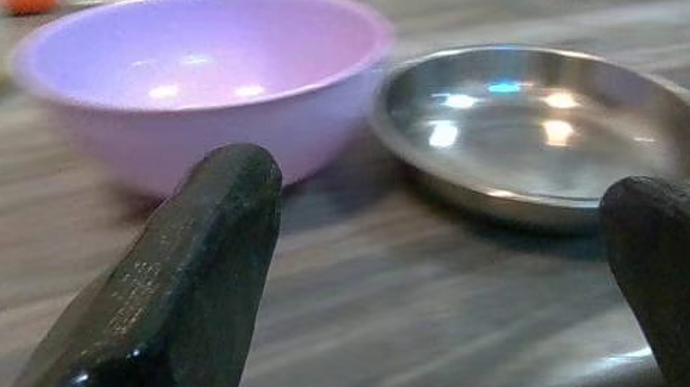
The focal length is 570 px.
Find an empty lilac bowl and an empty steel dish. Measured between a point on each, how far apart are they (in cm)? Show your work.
Empty lilac bowl: pixel (197, 83), depth ≈ 27.3 cm
Empty steel dish: pixel (545, 130), depth ≈ 28.8 cm
Offset across the image ≈ 17.2 cm
Depth offset = 28.8 - 27.3 = 1.5 cm
Total distance = sqrt(offset across the image^2 + depth offset^2) = sqrt(17.2^2 + 1.5^2) = 17.3 cm
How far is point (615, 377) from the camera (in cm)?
17.1
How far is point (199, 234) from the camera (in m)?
0.069
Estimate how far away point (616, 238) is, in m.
0.099
